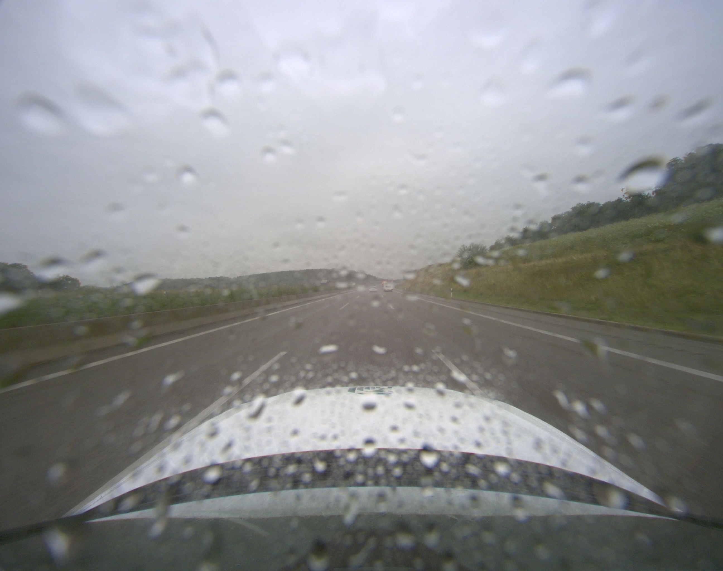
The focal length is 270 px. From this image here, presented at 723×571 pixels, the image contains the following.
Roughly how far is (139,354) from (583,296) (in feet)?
65.1

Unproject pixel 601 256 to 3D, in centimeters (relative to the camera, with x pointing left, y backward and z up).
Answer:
(-1596, -1838, 182)

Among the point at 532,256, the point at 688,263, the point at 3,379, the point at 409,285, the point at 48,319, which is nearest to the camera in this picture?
the point at 3,379

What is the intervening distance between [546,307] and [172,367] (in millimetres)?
18996

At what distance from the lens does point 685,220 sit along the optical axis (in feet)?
69.5

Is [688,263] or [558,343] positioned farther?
[688,263]

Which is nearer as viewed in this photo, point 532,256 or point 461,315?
point 461,315

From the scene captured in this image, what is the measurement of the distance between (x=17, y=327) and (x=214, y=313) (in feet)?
21.2

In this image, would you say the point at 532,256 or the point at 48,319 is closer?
the point at 48,319

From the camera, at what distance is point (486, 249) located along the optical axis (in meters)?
52.9

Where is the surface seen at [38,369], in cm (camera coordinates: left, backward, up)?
(652, -538, -167)

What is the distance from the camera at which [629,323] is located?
9.31 meters

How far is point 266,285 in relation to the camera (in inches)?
855

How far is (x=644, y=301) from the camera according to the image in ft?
39.1

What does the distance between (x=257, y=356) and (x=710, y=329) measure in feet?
40.3

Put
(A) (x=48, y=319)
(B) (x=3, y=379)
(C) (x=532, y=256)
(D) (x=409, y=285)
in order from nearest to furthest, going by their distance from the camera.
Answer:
(B) (x=3, y=379) < (A) (x=48, y=319) < (C) (x=532, y=256) < (D) (x=409, y=285)

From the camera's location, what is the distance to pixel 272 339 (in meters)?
7.96

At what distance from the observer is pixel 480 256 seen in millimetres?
52890

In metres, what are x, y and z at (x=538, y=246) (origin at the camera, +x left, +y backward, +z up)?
(-26.91, -42.35, 5.86)

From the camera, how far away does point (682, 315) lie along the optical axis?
32.6ft

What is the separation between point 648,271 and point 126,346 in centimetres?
2106

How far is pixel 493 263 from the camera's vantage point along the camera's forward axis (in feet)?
165

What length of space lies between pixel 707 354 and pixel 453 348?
190 inches
